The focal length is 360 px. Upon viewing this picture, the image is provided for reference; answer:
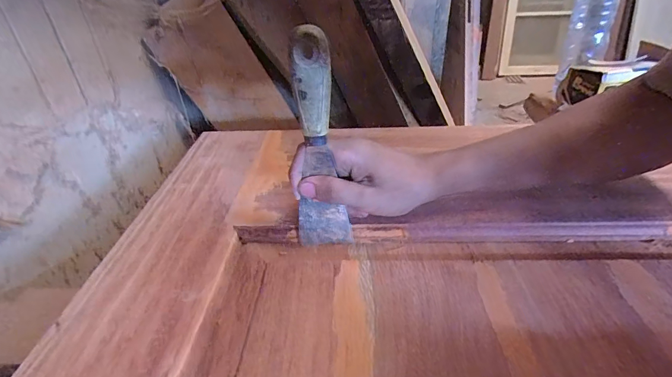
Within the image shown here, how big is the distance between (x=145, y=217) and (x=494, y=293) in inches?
12.71

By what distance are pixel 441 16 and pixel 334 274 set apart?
84.7cm

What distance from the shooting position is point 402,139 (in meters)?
0.474

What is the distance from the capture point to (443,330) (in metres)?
0.245

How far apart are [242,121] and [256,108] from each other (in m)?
0.044

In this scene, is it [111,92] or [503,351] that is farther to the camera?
[111,92]

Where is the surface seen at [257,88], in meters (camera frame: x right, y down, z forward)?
(-0.173, -0.220, 0.784)

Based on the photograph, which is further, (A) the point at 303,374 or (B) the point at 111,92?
(B) the point at 111,92

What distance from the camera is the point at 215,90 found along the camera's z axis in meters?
0.764

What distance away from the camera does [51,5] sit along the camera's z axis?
491 millimetres

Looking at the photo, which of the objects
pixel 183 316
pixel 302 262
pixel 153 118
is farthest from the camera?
pixel 153 118

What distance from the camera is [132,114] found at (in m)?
0.644

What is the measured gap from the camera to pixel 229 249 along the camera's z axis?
12.54 inches

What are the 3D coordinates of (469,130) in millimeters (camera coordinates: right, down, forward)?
(178, -77, 477)

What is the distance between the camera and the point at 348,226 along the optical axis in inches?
12.78

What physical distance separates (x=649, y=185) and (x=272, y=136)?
0.427 meters

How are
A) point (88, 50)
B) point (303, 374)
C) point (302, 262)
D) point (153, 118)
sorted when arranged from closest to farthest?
point (303, 374), point (302, 262), point (88, 50), point (153, 118)

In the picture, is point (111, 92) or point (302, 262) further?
point (111, 92)

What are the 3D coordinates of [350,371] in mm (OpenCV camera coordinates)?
(9, 115, 224)

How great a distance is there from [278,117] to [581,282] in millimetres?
689

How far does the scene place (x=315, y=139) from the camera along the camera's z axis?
0.284 metres

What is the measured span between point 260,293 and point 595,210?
0.311 meters

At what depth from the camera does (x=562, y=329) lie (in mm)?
243
